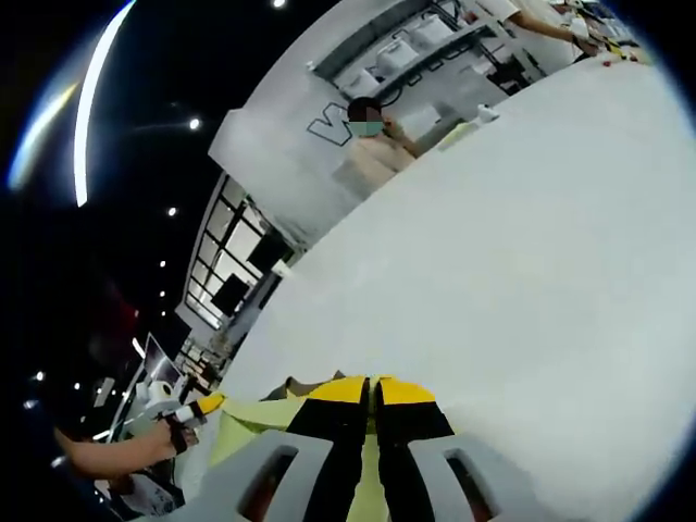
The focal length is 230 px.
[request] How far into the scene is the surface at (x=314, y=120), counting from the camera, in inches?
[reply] 82.7 inches
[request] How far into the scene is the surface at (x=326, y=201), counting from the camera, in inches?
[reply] 100.8 inches
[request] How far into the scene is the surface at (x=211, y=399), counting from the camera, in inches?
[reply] 11.1 inches
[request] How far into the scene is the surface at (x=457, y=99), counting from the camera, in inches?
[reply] 39.4 inches
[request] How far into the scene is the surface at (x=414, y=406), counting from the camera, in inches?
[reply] 3.0 inches
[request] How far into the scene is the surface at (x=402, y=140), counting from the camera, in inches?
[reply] 53.9 inches
